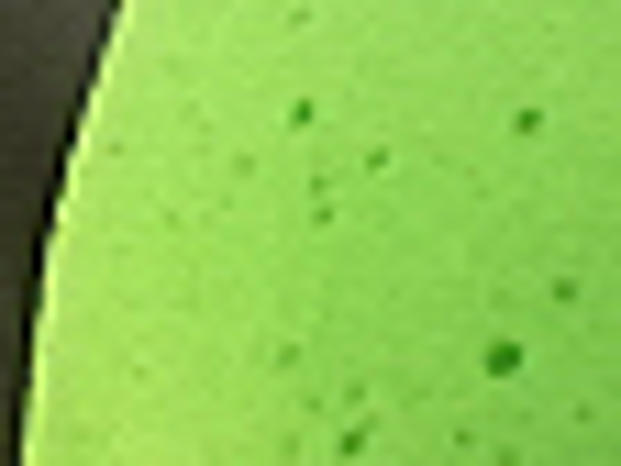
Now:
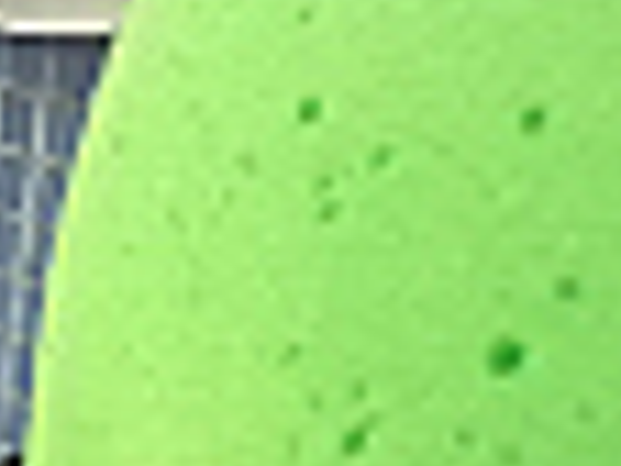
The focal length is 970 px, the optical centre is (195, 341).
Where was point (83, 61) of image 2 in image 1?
out of view
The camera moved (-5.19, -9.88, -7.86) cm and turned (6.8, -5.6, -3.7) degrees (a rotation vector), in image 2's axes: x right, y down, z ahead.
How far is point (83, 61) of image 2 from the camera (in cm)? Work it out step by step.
Same point in image 1: out of view, so can't triangulate
Depth by eye ≈ 78.0 cm
